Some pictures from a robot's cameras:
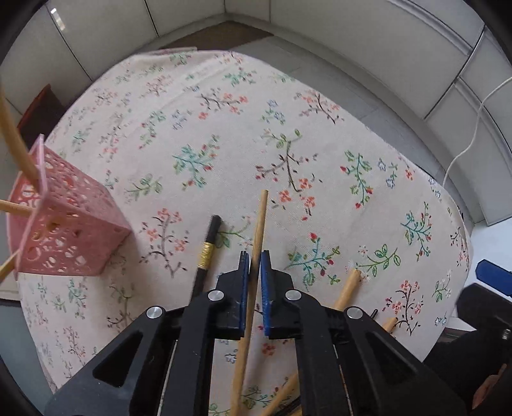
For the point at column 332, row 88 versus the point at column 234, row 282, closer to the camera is the point at column 234, row 282.
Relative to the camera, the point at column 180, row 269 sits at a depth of 14.1 cm.
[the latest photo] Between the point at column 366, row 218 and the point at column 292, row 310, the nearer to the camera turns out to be the point at column 292, row 310.
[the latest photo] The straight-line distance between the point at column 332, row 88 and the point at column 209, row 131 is 57.2 cm.
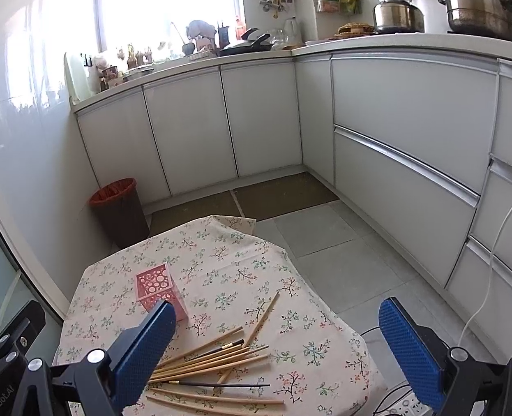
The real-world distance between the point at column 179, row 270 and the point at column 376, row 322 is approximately 58.3 cm.
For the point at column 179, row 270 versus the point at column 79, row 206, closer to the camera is the point at column 179, row 270.
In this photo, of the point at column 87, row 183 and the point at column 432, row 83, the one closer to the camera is the point at column 432, row 83.
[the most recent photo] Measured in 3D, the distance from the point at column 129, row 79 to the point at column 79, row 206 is 92.6 cm.
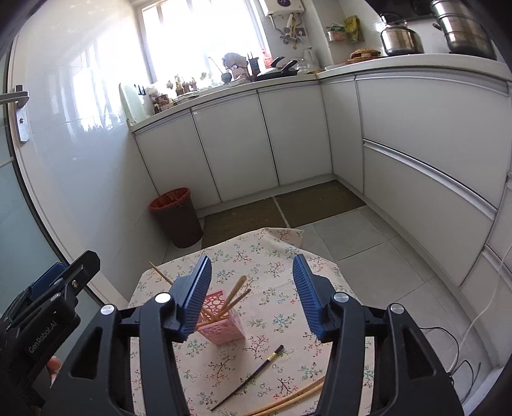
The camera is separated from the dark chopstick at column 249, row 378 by 26.8 cm.
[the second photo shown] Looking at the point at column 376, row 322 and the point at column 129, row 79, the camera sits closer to the point at column 376, row 322.
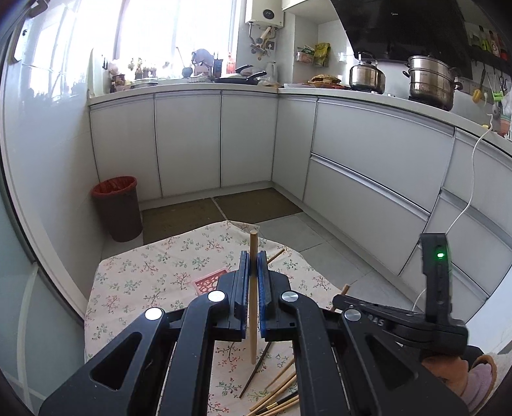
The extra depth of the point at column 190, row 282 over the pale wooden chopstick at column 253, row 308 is 33.8 cm.
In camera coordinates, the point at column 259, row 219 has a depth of 121.2 cm.
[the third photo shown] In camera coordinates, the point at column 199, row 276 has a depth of 9.1 cm.
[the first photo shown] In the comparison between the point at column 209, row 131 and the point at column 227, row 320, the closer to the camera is the point at column 227, row 320.
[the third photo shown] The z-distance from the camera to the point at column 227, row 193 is 130.8 cm.
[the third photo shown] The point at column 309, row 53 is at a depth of 118.3 cm.
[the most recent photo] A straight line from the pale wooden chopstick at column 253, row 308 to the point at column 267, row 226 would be 103.7 cm long.
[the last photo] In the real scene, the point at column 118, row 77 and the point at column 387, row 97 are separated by 176.8 cm, point to point.
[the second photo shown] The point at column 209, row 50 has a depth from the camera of 143.1 cm.
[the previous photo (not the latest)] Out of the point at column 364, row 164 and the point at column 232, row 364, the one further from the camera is the point at column 364, row 164.
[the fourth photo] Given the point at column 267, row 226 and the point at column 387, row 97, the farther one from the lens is the point at column 267, row 226.
